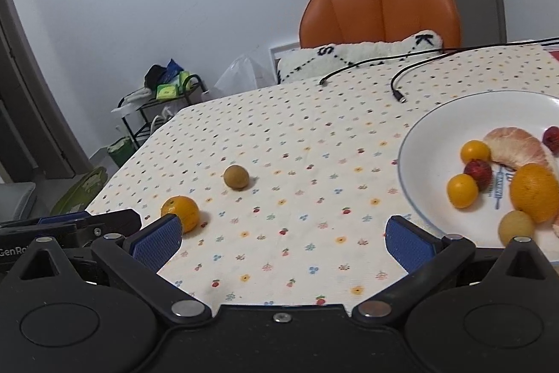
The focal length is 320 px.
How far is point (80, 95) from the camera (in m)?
2.329
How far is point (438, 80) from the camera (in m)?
0.411
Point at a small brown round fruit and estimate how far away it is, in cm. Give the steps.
Pixel: (236, 177)
Opposite edges: (224, 171), (248, 183)
Apparent size = √((248 - 224)² + (183 - 171)²) = 27 px
True size ≈ 2.8 cm
Depth = focal length · true size / apparent size = 320 · 2.8 / 27 = 33.2 cm
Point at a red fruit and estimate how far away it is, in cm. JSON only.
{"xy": [477, 169], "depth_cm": 21.4}
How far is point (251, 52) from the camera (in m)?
1.848
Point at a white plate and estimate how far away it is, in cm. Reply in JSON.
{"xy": [430, 150], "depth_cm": 25.9}
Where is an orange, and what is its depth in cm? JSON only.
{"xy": [534, 187], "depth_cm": 16.0}
